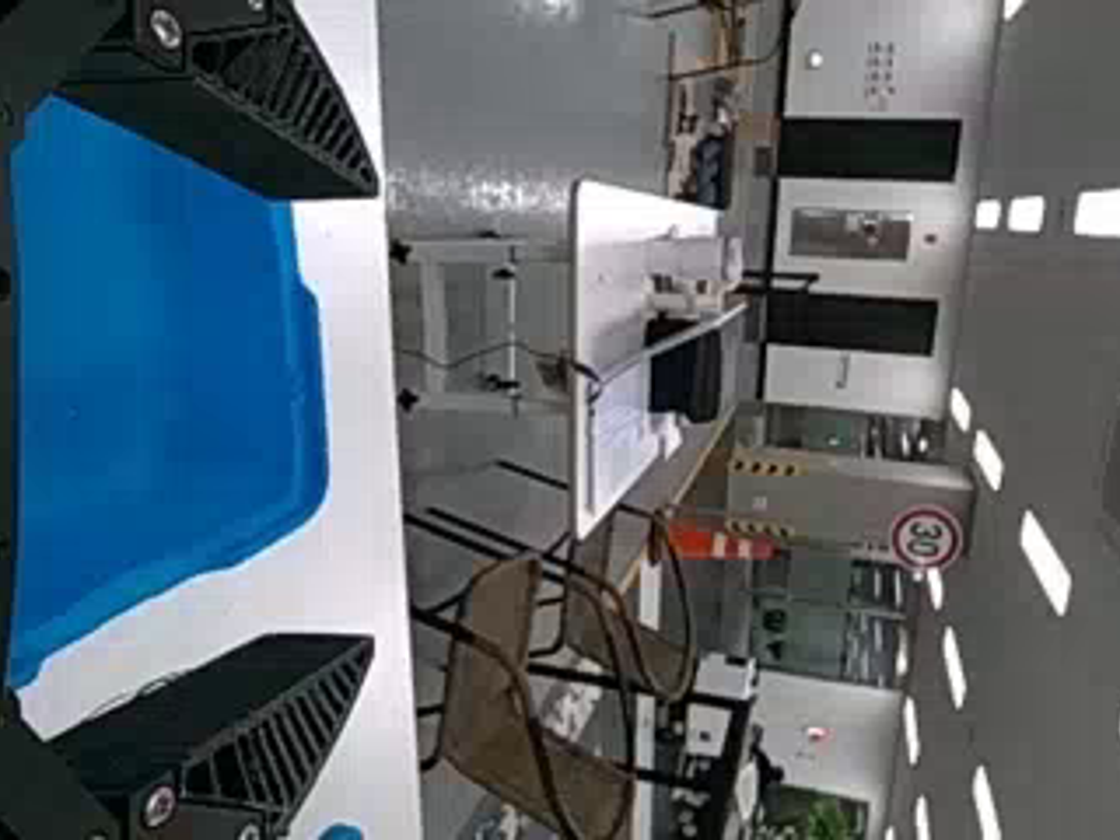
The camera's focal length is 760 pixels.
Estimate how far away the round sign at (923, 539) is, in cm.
485.9
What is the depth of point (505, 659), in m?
1.41
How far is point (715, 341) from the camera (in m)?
1.60
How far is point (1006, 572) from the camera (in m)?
6.44
